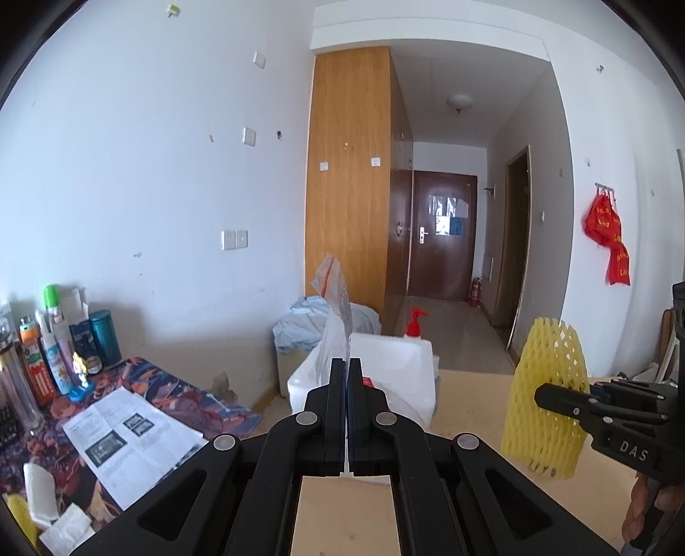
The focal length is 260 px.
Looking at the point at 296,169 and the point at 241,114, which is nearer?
the point at 241,114

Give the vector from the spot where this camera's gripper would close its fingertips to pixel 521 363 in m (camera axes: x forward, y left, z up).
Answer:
(0.035, -0.137, -0.016)

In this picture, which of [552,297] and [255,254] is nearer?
[255,254]

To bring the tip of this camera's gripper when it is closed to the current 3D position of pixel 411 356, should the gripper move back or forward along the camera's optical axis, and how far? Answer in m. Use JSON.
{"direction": "forward", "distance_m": 0.263}

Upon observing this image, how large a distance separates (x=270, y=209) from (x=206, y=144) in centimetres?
59.1

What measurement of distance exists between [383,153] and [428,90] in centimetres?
132.2

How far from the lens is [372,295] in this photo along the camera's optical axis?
1.824 meters

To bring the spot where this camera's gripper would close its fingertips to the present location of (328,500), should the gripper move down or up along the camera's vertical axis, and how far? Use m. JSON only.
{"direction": "down", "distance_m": 0.242}

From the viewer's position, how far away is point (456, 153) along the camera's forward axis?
346.1cm

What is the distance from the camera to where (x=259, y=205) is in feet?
4.237

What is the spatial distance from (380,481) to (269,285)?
132.1 centimetres

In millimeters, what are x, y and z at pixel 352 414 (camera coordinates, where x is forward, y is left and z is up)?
(83, -3, -39)

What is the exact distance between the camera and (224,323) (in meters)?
1.140

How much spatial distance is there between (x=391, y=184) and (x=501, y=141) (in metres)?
2.273

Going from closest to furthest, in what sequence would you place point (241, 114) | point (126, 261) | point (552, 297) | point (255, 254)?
point (126, 261), point (241, 114), point (255, 254), point (552, 297)

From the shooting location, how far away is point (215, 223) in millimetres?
1010

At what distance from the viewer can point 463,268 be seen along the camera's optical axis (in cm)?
387.8

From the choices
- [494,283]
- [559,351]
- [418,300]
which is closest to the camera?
[559,351]

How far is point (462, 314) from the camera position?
3.404 metres

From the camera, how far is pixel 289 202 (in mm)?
1580

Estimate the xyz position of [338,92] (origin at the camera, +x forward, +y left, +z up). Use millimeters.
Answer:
(1499, 37, 1502)

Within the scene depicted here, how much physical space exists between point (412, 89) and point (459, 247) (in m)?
2.532

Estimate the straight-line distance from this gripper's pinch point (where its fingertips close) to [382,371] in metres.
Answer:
0.253

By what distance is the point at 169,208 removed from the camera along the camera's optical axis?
2.492ft

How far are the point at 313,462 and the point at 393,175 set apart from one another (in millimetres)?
1946

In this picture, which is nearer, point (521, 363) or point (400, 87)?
point (521, 363)

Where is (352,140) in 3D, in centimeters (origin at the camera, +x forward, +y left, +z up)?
(158.0, -5.9, 108.5)
